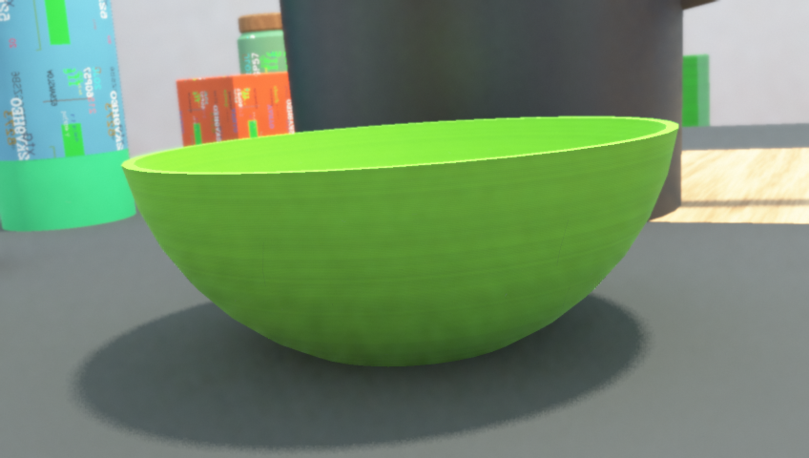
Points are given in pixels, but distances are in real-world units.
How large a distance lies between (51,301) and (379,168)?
0.20 m

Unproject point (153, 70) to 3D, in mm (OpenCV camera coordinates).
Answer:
(-888, -561, 3199)

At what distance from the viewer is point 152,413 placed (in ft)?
0.69

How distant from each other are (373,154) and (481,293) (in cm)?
13.3

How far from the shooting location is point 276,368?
235 mm

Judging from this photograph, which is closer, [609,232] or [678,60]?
[609,232]

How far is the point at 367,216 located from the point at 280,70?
0.62m

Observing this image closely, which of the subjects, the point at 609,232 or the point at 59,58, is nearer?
the point at 609,232

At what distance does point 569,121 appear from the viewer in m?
0.30

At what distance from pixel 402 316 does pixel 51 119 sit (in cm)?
36.5

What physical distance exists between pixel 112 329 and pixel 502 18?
192 millimetres

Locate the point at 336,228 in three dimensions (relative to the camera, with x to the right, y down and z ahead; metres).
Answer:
(-0.014, 0.000, 0.186)

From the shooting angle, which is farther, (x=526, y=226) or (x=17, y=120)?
(x=17, y=120)

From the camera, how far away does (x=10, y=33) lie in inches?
19.29

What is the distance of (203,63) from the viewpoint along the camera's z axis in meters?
3.19

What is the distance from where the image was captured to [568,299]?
22.0cm

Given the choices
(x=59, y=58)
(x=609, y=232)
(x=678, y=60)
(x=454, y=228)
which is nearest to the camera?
(x=454, y=228)

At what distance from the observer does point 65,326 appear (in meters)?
0.29

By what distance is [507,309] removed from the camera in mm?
207

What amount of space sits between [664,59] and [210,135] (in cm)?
37.6

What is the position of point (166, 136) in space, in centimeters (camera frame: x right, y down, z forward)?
(-85.1, -32.9, 323.9)

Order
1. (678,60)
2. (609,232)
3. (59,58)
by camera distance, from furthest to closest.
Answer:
(59,58) > (678,60) > (609,232)

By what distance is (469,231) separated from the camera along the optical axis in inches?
7.37
